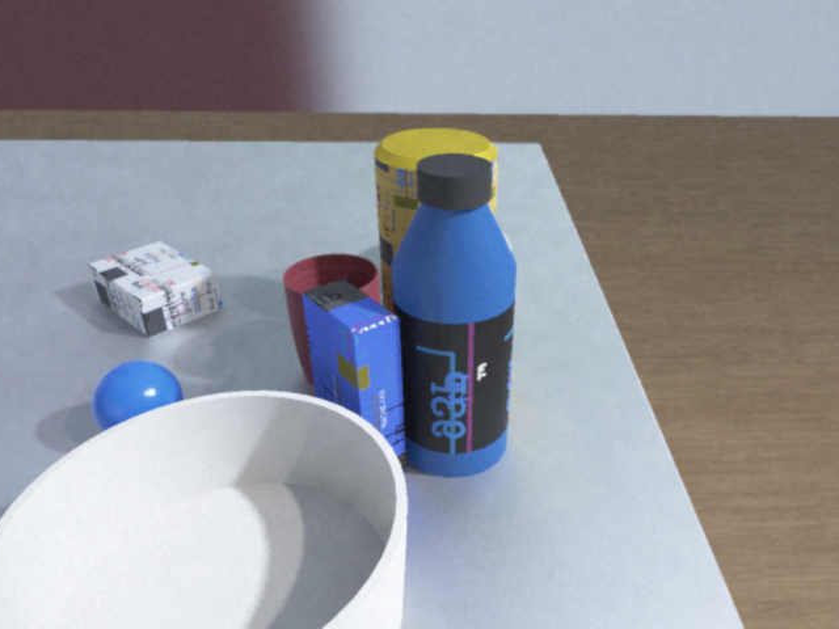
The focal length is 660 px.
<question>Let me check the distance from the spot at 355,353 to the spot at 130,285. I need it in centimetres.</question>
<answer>22</answer>
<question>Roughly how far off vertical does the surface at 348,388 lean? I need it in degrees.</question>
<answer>0</answer>
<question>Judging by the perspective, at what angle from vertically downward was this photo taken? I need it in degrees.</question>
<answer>59</answer>
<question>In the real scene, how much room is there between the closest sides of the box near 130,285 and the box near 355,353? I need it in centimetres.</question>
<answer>15</answer>
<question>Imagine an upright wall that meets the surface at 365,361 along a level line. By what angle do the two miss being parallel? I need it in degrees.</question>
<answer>0</answer>
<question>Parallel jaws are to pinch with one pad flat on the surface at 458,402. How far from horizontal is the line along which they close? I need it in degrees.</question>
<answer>0</answer>
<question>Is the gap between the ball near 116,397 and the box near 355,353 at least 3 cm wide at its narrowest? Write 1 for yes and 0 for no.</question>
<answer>1</answer>
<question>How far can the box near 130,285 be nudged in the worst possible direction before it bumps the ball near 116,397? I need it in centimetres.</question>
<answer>7</answer>
